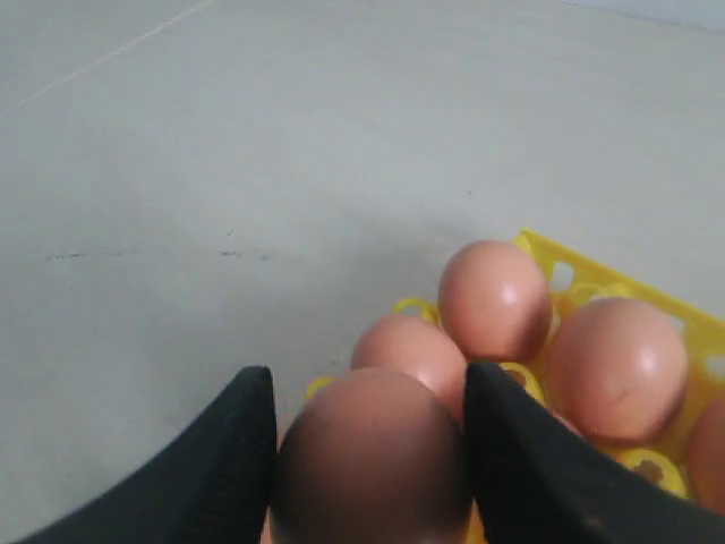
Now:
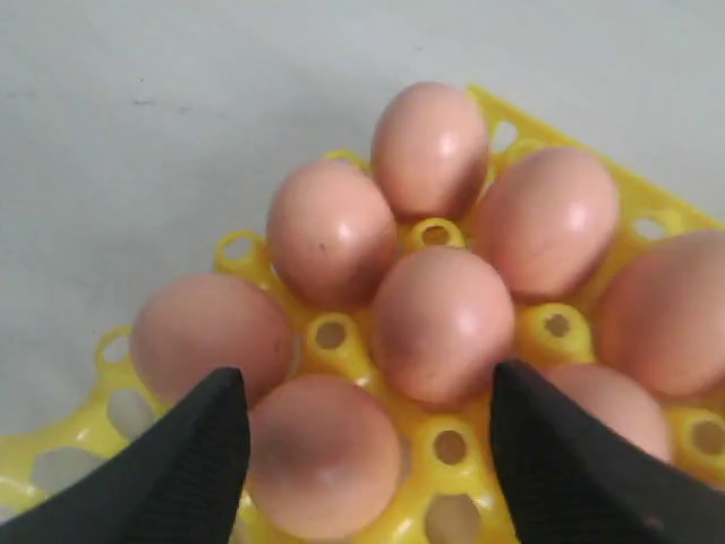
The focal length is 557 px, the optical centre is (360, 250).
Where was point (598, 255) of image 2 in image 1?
[676, 399]
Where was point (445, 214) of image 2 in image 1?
[515, 357]
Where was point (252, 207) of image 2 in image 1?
[326, 350]
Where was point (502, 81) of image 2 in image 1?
[555, 215]
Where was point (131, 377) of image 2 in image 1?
hidden
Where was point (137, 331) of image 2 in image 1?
hidden
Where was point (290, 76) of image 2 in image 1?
[355, 223]
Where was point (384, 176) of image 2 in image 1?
[453, 324]
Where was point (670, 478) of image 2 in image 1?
on the gripper
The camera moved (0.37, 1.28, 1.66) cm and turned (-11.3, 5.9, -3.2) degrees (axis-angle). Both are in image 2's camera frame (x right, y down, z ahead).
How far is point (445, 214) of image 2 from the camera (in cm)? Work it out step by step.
Match in image 1: (515, 357)
Lens distortion: small
Corrected for the turn = (515, 357) rotated by (11.3, -5.9, 3.2) degrees = (449, 251)
Shift in y = 251 - 214 = 37 px
Pixels from centre = 251 - 250 = 1 px
Depth = (focal length · move down - pixels from centre · move ahead) / shift = (557 · 1.28 - 1 · 1.66) / 37 = (712.96 - 1.66) / 37 = 711.3 / 37 = 19.2 cm
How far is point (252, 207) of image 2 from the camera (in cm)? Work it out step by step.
Match in image 1: (326, 350)
Lens distortion: small
Corrected for the turn = (326, 350) rotated by (11.3, -5.9, 3.2) degrees = (266, 236)
Shift in y = 236 - 207 = 29 px
Pixels from centre = 236 - 250 = -14 px
Depth = (focal length · move down - pixels from centre · move ahead) / shift = (557 · 1.28 - (-14) · 1.66) / 29 = (712.96 - (-23.24)) / 29 = 736.2 / 29 = 25.4 cm
